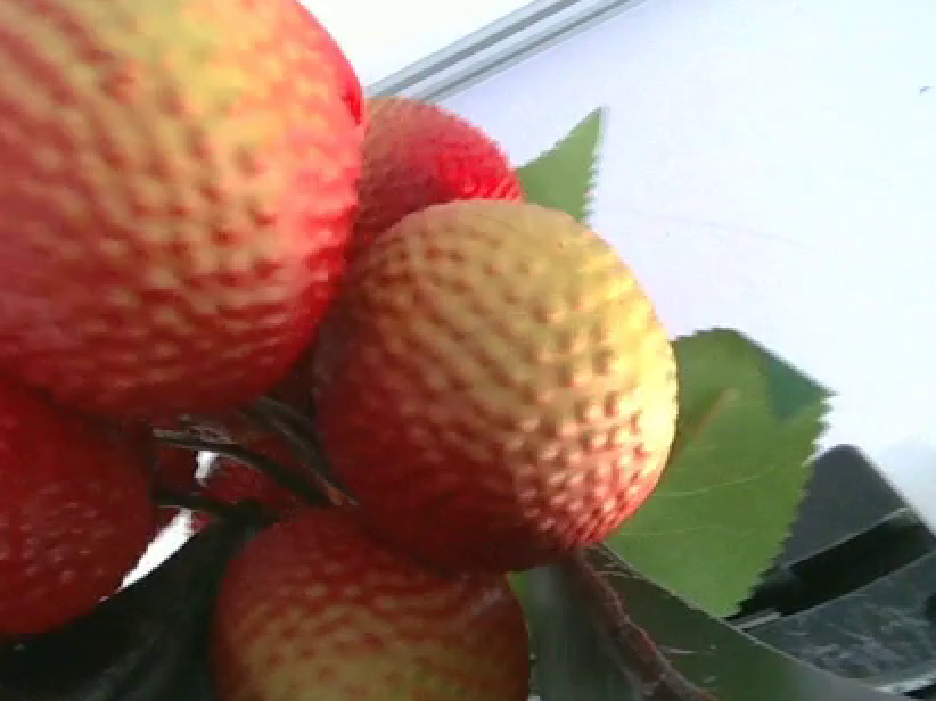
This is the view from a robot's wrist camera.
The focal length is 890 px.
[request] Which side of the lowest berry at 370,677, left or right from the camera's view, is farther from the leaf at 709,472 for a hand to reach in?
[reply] left
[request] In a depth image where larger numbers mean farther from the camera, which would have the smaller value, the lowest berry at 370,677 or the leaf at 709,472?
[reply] the lowest berry
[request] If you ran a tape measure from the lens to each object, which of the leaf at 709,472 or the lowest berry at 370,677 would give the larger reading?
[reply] the leaf
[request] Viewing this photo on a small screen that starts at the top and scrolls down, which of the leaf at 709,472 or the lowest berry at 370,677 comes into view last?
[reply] the lowest berry
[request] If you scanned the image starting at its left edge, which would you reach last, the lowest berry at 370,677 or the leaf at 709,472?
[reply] the leaf
